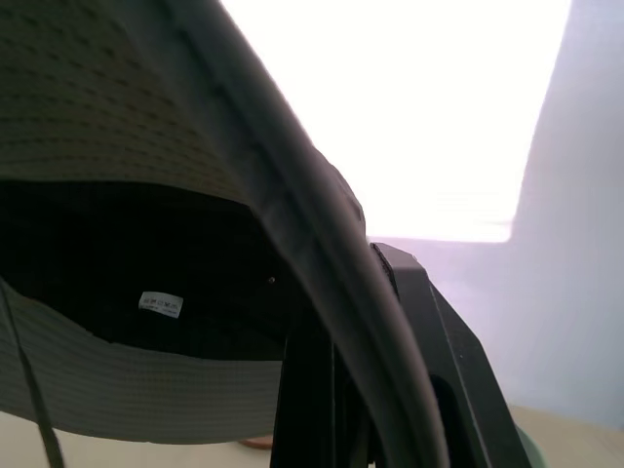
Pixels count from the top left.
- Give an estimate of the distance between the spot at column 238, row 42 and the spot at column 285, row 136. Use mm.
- Approximately 11mm.
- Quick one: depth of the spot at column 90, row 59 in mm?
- The depth is 61mm.
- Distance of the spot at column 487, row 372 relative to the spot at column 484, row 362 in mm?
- Just about 2mm.
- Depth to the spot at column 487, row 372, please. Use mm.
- 65mm, roughly.
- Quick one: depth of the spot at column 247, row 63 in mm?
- It's about 41mm away.
